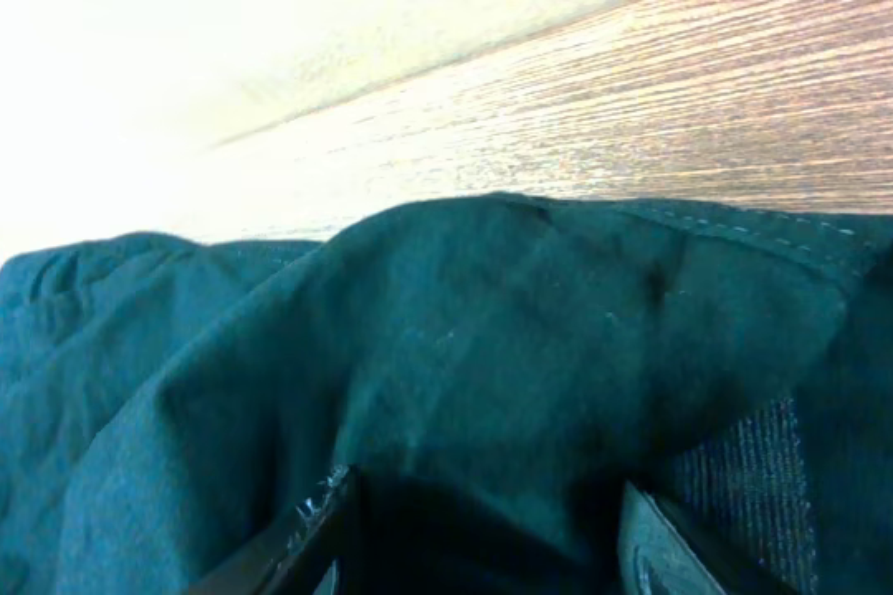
Input: So how far away from us is the dark cloth at pixel x=518, y=349 in this picture?
(a) 2.0 inches (b) 7.4 inches (c) 1.1 inches (d) 3.9 inches
Output: (d)
Input: As the gripper's camera sees it, which way, up or down, to aim at the dark cloth at pixel x=518, y=349?
(a) up (b) down
Output: (a)
